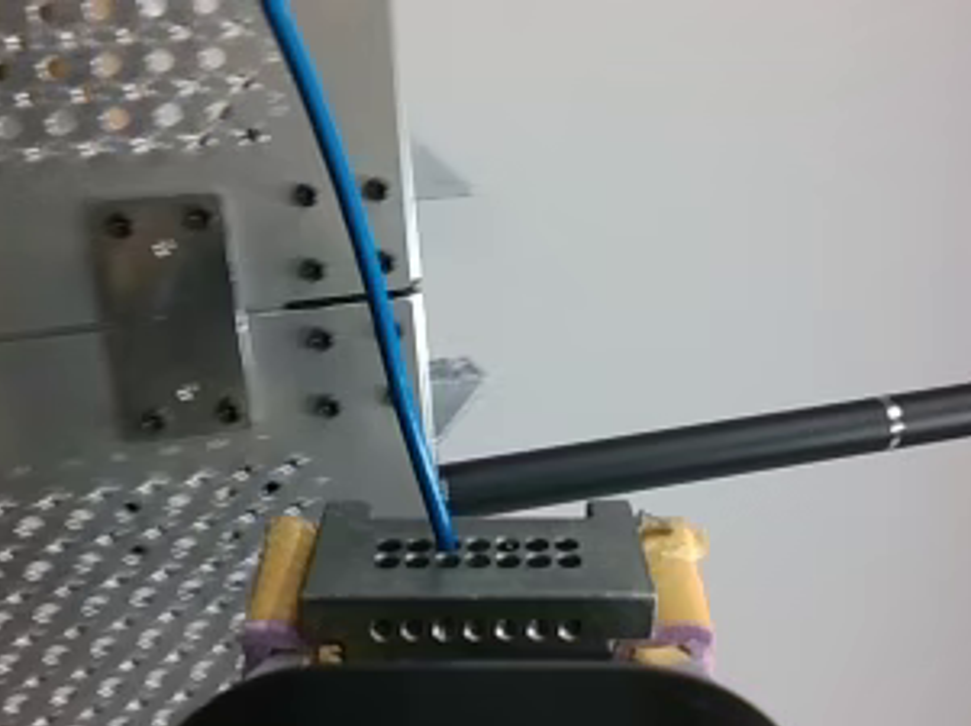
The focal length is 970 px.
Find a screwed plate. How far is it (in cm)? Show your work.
Location: (169, 317)
Opposite edges: (152, 198), (183, 434)
Apparent size = sqrt((183 - 152)^2 + (434 - 198)^2) = 238 px
Real size ≈ 9.7 cm
Distance from the camera = focal length * real size / apparent size = 970 * 9.7 / 238 = 39.5 cm
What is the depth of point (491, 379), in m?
0.481
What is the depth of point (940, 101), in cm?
47.4
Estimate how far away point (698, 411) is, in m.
0.511
